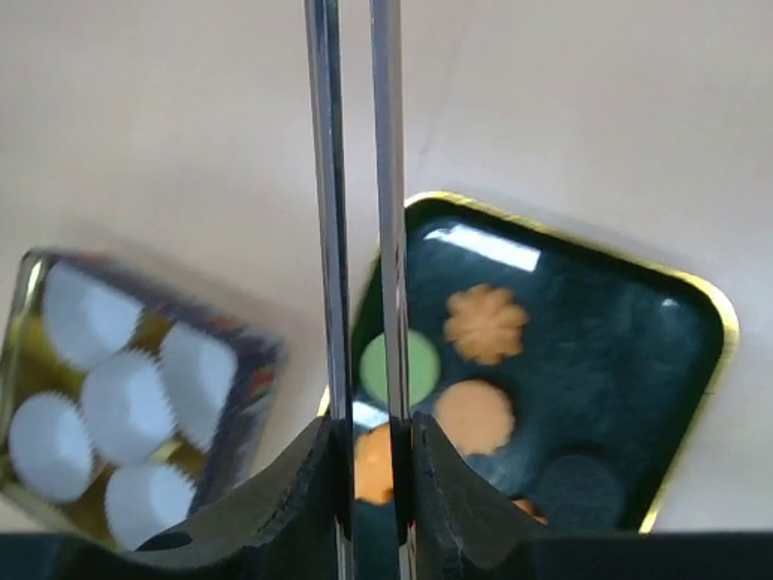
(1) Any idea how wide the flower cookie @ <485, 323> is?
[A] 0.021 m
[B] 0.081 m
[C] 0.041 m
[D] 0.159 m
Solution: [C]
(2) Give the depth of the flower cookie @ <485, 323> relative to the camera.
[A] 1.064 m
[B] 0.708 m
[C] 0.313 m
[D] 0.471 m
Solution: [C]
